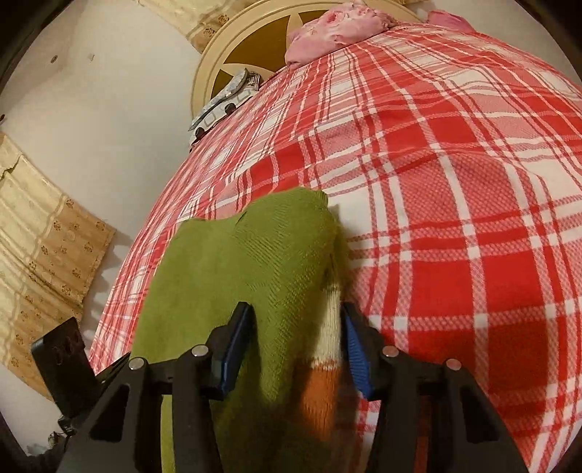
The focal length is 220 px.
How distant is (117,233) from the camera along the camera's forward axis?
1.410m

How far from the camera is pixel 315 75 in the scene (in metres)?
0.485

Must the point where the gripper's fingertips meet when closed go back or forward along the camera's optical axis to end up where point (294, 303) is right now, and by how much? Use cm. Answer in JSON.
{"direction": "back", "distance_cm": 3.2}

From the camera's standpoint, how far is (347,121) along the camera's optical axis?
19.8 centimetres

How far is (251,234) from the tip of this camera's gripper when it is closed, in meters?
0.053

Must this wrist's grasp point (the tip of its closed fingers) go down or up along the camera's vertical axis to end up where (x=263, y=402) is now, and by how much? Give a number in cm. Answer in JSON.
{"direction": "down", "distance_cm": 2.9}

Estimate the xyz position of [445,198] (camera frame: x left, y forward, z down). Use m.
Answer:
(-0.090, 0.110, -0.032)

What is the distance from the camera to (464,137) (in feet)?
0.368

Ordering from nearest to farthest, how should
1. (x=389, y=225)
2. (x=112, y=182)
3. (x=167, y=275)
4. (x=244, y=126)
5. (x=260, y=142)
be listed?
1. (x=389, y=225)
2. (x=167, y=275)
3. (x=260, y=142)
4. (x=244, y=126)
5. (x=112, y=182)

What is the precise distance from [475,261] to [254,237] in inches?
4.80

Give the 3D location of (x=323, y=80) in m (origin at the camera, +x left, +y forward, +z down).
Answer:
(-0.068, 0.396, -0.384)

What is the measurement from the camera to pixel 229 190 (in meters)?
0.300

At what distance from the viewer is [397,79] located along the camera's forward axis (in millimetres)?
228

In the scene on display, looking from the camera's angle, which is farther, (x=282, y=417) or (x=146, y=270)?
(x=146, y=270)

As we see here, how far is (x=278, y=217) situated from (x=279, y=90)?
74.5 centimetres

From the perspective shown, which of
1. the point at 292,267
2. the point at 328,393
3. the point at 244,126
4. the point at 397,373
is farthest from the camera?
the point at 244,126

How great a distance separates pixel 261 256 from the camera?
11.7 cm

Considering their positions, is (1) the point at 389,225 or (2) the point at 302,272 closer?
(2) the point at 302,272

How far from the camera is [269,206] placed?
5.15 inches

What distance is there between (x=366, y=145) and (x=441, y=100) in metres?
0.095

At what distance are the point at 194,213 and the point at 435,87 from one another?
1.379ft

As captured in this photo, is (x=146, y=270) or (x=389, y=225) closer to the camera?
(x=389, y=225)

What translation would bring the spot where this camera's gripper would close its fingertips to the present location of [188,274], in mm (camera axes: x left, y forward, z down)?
(96, 60, -16)

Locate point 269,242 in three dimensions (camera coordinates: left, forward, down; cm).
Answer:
(1.3, 11.7, -0.5)

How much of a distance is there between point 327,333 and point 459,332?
0.063 metres

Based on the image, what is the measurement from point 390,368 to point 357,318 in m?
0.033

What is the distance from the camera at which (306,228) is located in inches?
4.41
